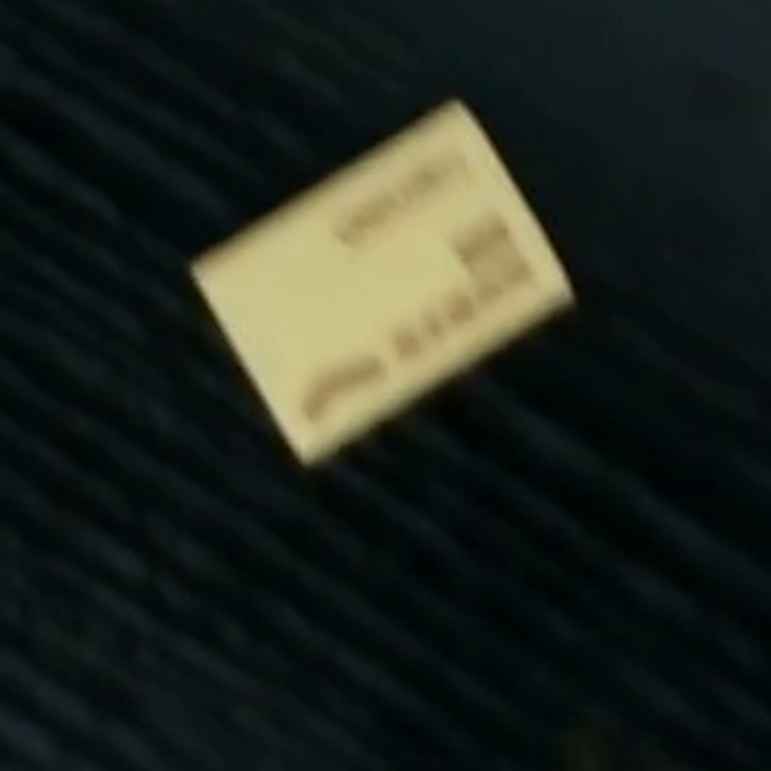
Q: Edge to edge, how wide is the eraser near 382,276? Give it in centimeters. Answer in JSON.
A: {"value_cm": 3.5}
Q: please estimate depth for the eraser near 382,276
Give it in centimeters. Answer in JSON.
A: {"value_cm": 18.4}
